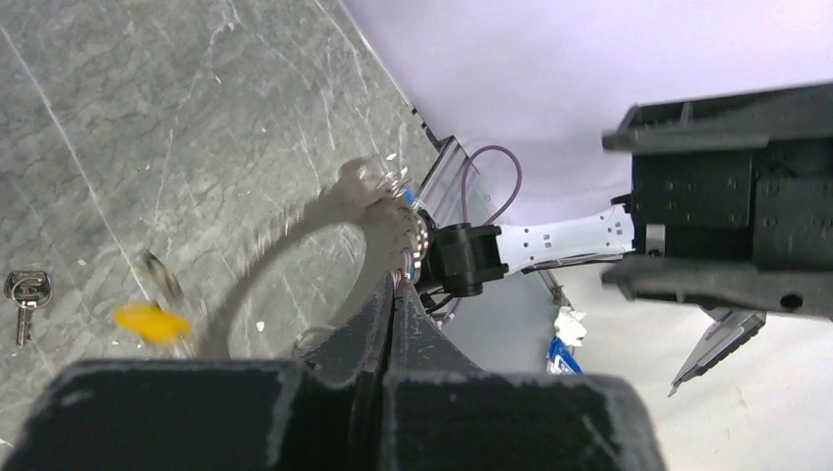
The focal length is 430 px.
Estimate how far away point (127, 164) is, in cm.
36.8
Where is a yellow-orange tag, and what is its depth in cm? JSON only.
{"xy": [149, 321], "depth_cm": 35.7}
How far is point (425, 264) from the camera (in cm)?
54.3
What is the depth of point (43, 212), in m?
0.319
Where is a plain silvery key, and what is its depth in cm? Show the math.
Position in the image: (25, 291)
Edges: (27, 270), (27, 340)
Apparent span = 340 - 270 = 70 px
Physical span: about 5.0 cm
Distance from the camera = focal length * physical span / apparent span = 430 * 5.0 / 70 = 30.7 cm
